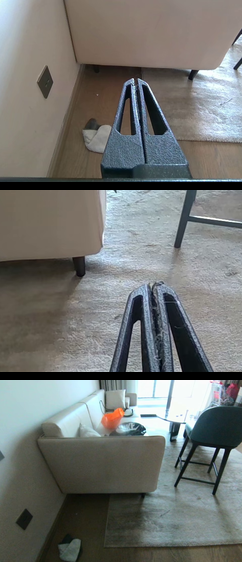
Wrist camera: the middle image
Input: What depth does the camera see the spot at pixel (91, 203) at? Use metres. Reply in plain English.
Output: Close to 0.871 m.
Input: How far is the spot at pixel (58, 203) from where the picture was taken? Use metres. Reply in plain English.
Output: Its depth is about 0.862 m.
Input: Tell me if the spot at pixel (192, 213) is nearer to the camera than 2 m. Return a boolean.
Output: true
Input: What's the distance from my viewpoint to the spot at pixel (170, 212)? Use metres. Reply in plain English.
Output: 1.397 m or so.
Input: camera to the spot at pixel (45, 334) longer than camera to the spot at pixel (210, 248)? Return a boolean.
Output: false
Input: Depth of the spot at pixel (83, 246) from the viewer? Use metres. Reply in plain English.
Output: 0.963 m.
Input: The spot at pixel (45, 334) and the spot at pixel (91, 203): distance? Use metres. Reply in plain English.
Output: 0.422 m
